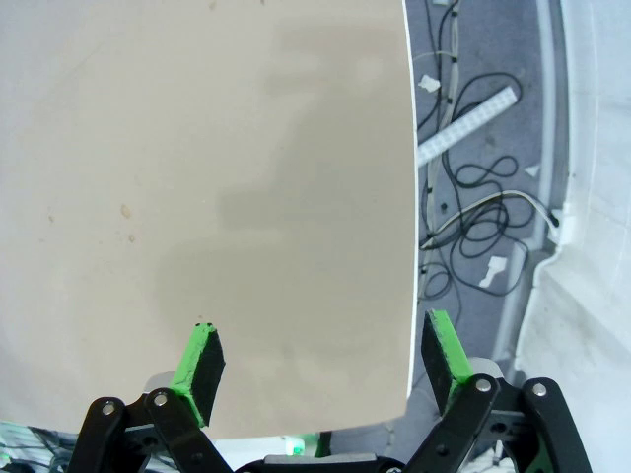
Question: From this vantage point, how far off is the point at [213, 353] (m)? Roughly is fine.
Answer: About 0.13 meters.

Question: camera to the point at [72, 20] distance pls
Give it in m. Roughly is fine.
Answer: About 0.18 meters.

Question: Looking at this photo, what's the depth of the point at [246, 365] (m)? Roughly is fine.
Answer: About 0.33 meters.

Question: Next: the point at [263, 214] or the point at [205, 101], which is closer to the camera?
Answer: The point at [205, 101].

